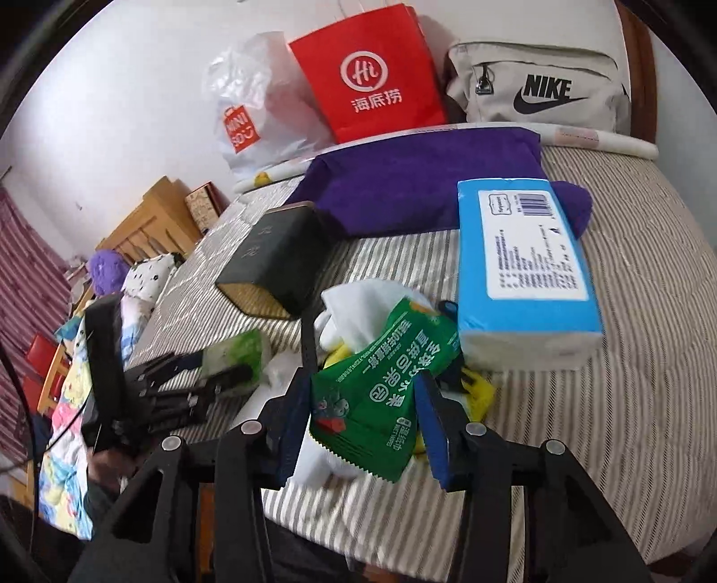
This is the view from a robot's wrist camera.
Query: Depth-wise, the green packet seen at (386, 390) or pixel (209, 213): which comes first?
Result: The green packet seen at (386, 390).
